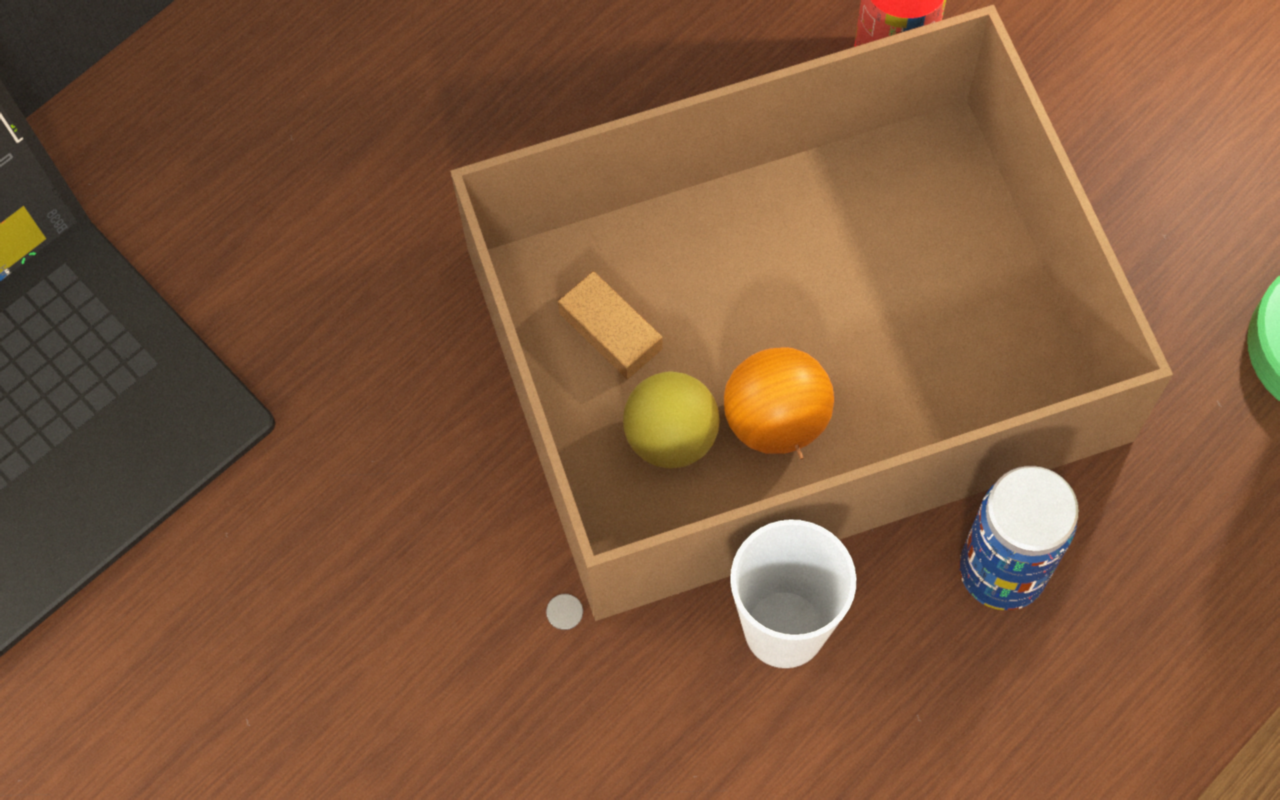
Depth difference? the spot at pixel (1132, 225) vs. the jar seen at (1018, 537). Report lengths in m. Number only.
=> 0.23
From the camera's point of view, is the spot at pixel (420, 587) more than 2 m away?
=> no
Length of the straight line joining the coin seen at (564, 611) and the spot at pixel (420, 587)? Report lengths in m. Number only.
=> 0.10
